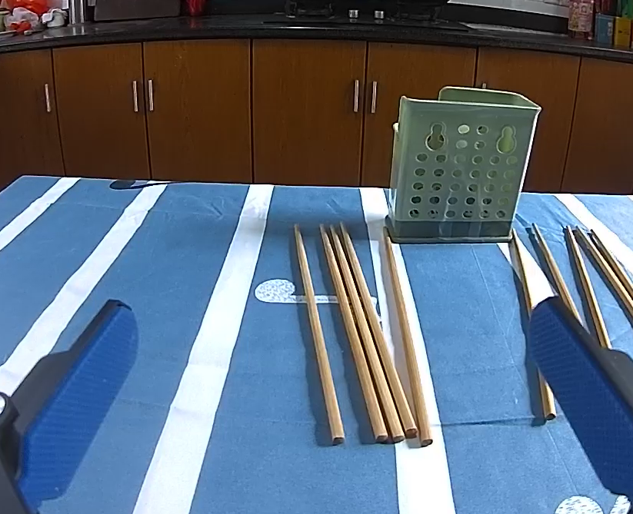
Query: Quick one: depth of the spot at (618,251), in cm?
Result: Its depth is about 44.1 centimetres.
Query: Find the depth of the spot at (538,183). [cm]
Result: I'd say 165.9 centimetres.
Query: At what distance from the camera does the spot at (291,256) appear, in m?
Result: Maybe 0.437 metres.
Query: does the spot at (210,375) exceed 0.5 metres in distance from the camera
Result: No
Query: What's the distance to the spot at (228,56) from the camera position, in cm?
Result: I'd say 143.2 centimetres.
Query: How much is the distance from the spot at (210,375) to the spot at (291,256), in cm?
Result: ~16.4 centimetres
